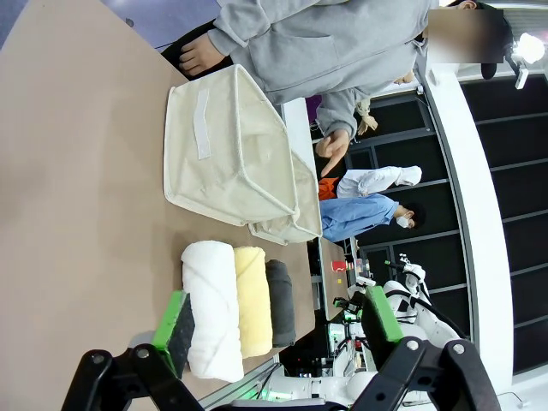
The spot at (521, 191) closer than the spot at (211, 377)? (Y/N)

N.

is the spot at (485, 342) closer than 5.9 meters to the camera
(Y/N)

Y.

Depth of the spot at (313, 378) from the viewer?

0.97 meters.

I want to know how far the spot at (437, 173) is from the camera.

3.81 meters.

